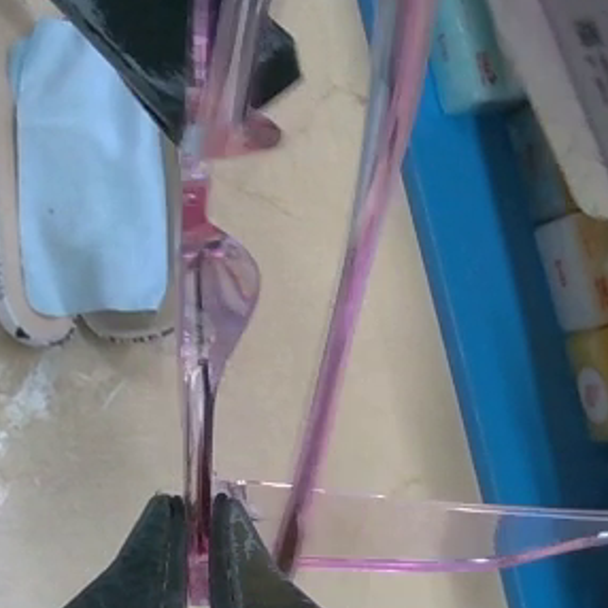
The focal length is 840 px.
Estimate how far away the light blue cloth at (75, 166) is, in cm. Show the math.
True size ≈ 6.5 cm
Edge pixels: (18, 170), (162, 161)
Size in pixels = √((162 − 18)² + (170 − 161)²) = 144 px
Depth = focal length × true size / size in pixels = 840 × 6.5 / 144 = 37.9 cm
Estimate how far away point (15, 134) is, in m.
0.382
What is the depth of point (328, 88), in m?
0.473
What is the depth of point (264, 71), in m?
0.123
